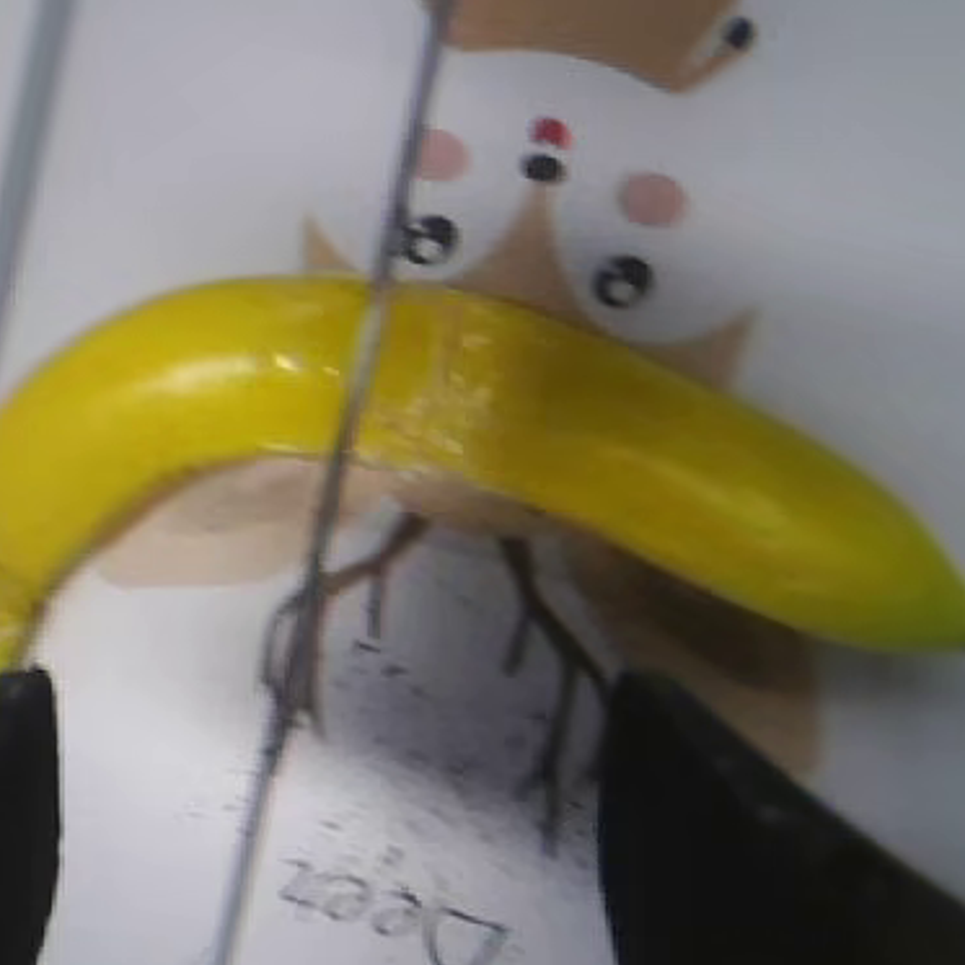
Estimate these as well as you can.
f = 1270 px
Query: How far off are the gripper fingertips from the banana located at x=560, y=433 in centimeters? Round it. Say it as you would aloud.
Result: Eleven centimetres.
